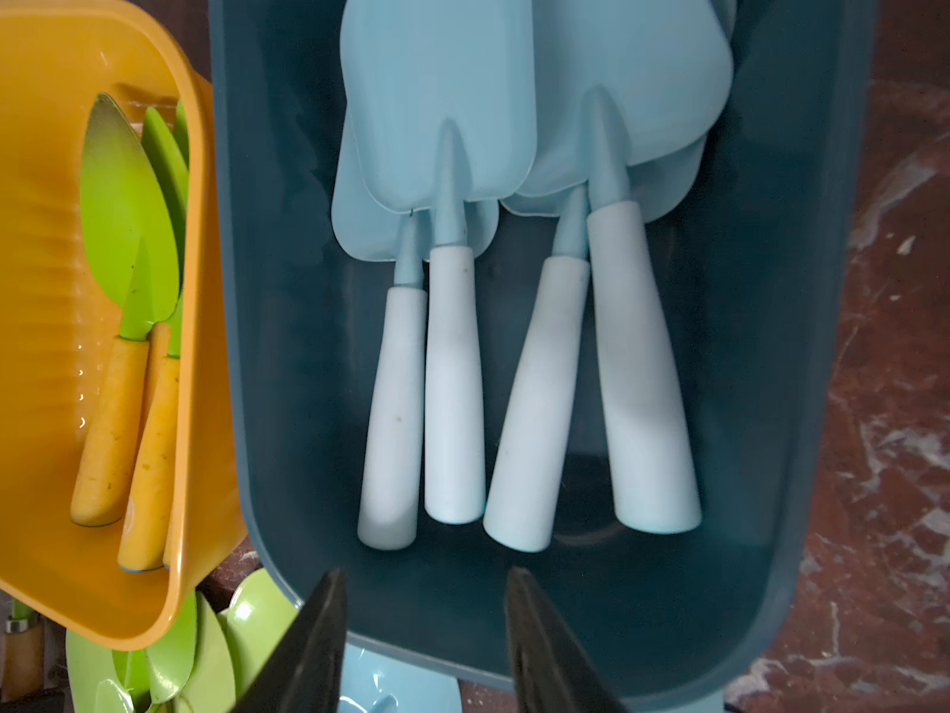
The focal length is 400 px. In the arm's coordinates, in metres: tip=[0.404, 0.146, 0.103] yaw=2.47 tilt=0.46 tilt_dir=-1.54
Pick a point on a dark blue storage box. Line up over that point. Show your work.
Dark blue storage box: at (672, 607)
Where the gripper would land: (478, 479)
Offset right in the image ≈ 0.065 m
Offset up in the image ≈ -0.026 m
Image right, in the arm's axes = (cos(yaw), sin(yaw)) = (cos(2.47), sin(2.47)) = (-0.783, 0.622)
Image up, in the arm's axes = (-sin(yaw), cos(yaw)) = (-0.622, -0.783)
Move = offset right * image right + offset up * image up = 0.065 * (-0.783, 0.622) + (-0.026) * (-0.622, -0.783) = (-0.035, 0.061) m
Target = tip + move = (0.404, 0.146) + (-0.035, 0.061) = (0.369, 0.207) m
Distance to move = sqrt((-0.035)^2 + 0.061^2) = 0.070 m
Lined up already (within 0.02 m)? 0.070 >= 0.02, so no
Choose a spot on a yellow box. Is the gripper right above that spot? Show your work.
Yellow box: at (19, 63)
Where the gripper would land: (478, 479)
Offset right in the image ≈ -0.216 m
Offset up in the image ≈ 0.166 m
Image right, in the arm's axes = (cos(yaw), sin(yaw)) = (cos(2.47), sin(2.47)) = (-0.783, 0.622)
Image up, in the arm's axes = (-sin(yaw), cos(yaw)) = (-0.622, -0.783)
Move = offset right * image right + offset up * image up = -0.216 * (-0.783, 0.622) + 0.166 * (-0.622, -0.783) = (0.066, -0.264) m
Target = tip + move = (0.404, 0.146) + (0.066, -0.264) = (0.470, -0.118) m
Distance to move = sqrt(0.066^2 + (-0.264)^2) = 0.272 m
Lined up (within 0.02 m)? 0.272 >= 0.02, so no
